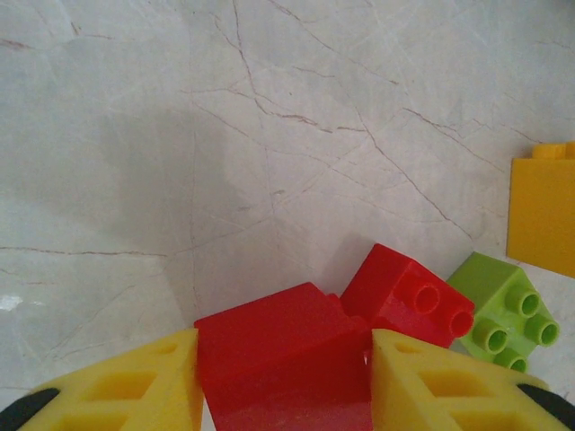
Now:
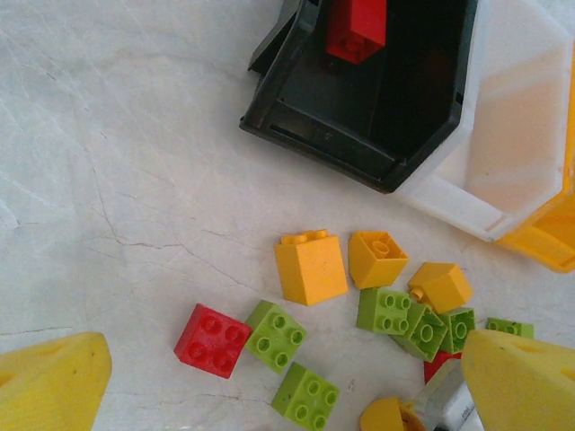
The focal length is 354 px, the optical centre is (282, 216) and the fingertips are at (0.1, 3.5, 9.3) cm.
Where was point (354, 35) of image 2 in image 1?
out of view
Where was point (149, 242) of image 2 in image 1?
[313, 117]
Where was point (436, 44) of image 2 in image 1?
out of view
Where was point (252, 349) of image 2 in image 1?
[470, 344]
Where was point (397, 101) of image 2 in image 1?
out of view
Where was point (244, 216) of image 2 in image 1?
[478, 96]
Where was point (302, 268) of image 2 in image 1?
out of view
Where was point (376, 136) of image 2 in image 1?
out of view
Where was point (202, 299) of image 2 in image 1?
[384, 238]
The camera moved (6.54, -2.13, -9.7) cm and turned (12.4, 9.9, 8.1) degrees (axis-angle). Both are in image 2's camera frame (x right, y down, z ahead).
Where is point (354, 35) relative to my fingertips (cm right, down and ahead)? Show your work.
Match in image 1: out of view, so can't triangulate
Depth by eye ≈ 25.0 cm
Right of the camera = (x − centre x) × depth / focal length = (354 − 282) × 25.0 / 354 = 5.1 cm
Down from the camera = (y − centre y) × depth / focal length = (35 − 216) × 25.0 / 354 = -12.8 cm
Offset = (right, down, depth) − fingertips = (5.1, -12.8, 25.0) − (0.1, 3.5, 9.3) = (5.0, -16.3, 15.7) cm
Would the fingertips close on that exact spot? no
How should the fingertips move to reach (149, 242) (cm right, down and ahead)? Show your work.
Match in image 1: (313, 117)
Lens distortion: small
Corrected for the turn = (313, 117) rotated by (-12.4, -9.9, -8.1) degrees = (243, 197)
Shift in x = 243 − 149 = 94 px
Pixels from centre = 243 − 282 = -39 px
Depth = (focal length × move right − pixels from centre × move ahead) / shift = (354 × 6.54 − (-39) × (-9.7)) / 94 = (2315.16 − 378.3) / 94 = 1936.86 / 94 = 20.6 cm
Right of the camera = (x − centre x) × depth / focal length = (149 − 282) × 20.6 / 354 = -7.7 cm
Down from the camera = (y − centre y) × depth / focal length = (242 − 216) × 20.6 / 354 = 1.5 cm
Offset = (right, down, depth) − fingertips = (-7.7, 1.5, 20.6) − (0.1, 3.5, 9.3) = (-7.8, -2.0, 11.3) cm
Would the fingertips close on that exact spot? no
